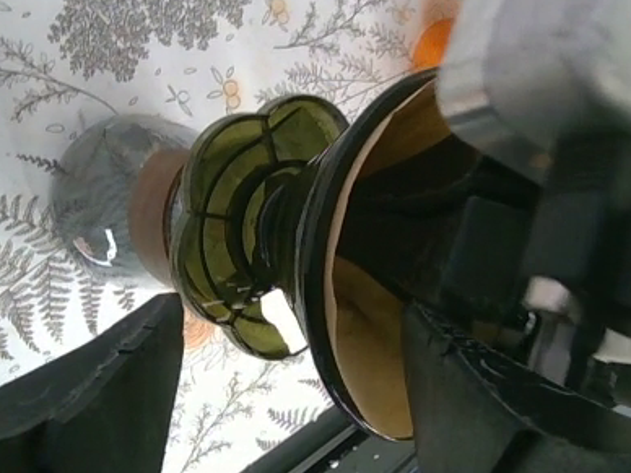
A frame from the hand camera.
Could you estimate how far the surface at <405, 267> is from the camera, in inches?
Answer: 6.0 in
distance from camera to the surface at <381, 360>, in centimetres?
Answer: 16.8 cm
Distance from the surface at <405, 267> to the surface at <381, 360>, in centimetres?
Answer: 2.9 cm
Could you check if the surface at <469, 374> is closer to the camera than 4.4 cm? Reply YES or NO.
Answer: NO
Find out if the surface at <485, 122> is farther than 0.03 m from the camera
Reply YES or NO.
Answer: YES
